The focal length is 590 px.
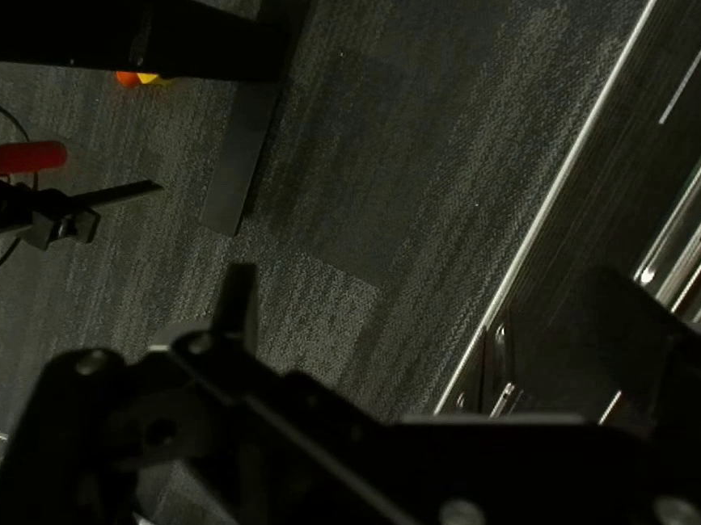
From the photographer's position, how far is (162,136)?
113.3cm

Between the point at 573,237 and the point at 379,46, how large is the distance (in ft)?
1.478

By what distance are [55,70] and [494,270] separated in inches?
36.85

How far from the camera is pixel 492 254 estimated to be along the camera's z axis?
1.085m

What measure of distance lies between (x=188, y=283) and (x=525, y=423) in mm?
1178

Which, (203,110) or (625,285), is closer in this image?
(625,285)

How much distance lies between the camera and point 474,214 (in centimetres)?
107.0

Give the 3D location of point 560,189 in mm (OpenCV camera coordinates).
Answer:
(342, -120, 991)

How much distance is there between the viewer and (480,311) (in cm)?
112.4

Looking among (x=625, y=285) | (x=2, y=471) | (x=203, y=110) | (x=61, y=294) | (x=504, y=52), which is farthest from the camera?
(x=61, y=294)

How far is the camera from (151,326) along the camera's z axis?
126.4cm

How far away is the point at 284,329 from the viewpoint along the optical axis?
4.023 feet

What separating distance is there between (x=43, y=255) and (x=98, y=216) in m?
0.992

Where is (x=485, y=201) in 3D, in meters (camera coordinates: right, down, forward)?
(0.236, -0.108, 1.059)

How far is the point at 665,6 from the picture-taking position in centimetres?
90.4

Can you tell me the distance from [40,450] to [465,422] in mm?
65

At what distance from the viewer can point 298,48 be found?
103.4 cm

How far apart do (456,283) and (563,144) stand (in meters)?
0.305

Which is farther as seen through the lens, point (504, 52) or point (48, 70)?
point (48, 70)

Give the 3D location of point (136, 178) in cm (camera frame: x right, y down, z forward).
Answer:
(-43.3, -17.1, 117.1)

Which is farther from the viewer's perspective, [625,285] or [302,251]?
[302,251]

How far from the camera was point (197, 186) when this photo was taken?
114.9 centimetres

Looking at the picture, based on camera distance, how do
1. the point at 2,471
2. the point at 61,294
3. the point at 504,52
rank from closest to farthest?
the point at 2,471
the point at 504,52
the point at 61,294
